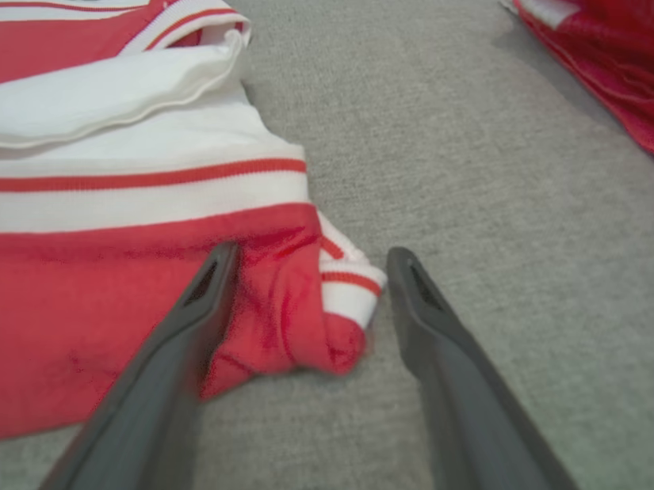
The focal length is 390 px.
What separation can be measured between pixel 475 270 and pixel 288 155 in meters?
0.055

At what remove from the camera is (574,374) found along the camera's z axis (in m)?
0.080

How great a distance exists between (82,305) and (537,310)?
0.104 m

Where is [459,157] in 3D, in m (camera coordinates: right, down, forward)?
(0.039, -0.026, 0.116)

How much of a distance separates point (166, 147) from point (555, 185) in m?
0.107

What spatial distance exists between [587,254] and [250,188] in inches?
3.32

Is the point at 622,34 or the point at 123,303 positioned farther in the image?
the point at 622,34

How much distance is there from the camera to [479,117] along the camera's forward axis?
0.413ft

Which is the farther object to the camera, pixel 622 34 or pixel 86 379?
pixel 622 34

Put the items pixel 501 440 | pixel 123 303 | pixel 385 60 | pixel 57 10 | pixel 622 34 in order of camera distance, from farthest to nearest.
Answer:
pixel 57 10 → pixel 385 60 → pixel 622 34 → pixel 123 303 → pixel 501 440

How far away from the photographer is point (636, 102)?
0.382 feet

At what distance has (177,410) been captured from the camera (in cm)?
6.8

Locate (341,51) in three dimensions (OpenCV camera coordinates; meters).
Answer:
(0.006, -0.079, 0.157)

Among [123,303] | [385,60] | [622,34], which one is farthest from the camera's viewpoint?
[385,60]

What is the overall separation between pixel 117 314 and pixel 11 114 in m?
0.076

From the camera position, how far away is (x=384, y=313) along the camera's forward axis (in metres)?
0.090

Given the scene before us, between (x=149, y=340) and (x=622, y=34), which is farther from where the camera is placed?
(x=622, y=34)

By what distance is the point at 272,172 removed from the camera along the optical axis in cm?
10.1

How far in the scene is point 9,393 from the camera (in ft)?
0.261

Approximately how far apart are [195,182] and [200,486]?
0.222 feet

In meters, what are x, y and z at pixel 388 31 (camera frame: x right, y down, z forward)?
(0.027, -0.093, 0.166)

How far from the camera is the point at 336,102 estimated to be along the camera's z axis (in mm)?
136

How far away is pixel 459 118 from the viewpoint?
0.415 feet
